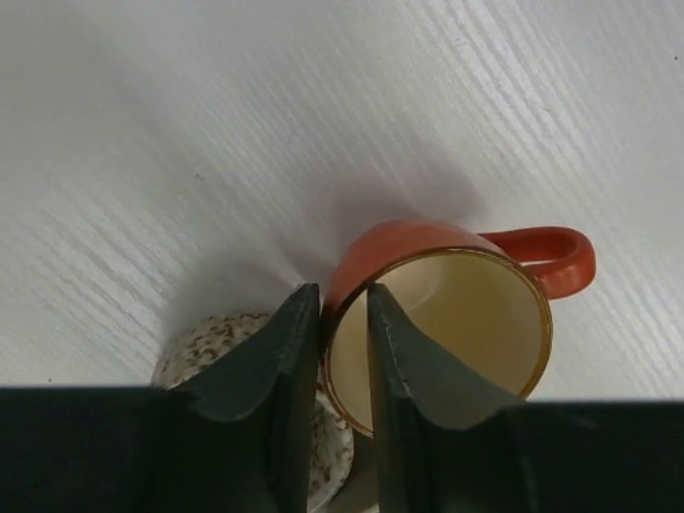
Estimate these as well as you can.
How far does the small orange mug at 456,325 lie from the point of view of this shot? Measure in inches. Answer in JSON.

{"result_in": 6.9}

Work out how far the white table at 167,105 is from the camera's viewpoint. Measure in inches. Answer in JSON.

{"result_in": 6.3}

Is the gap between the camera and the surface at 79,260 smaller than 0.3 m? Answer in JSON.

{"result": true}

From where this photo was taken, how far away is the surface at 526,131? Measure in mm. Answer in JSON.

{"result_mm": 180}

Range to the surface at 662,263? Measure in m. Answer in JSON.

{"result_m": 0.210}

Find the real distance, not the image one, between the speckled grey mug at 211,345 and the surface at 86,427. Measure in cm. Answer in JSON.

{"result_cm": 14.7}

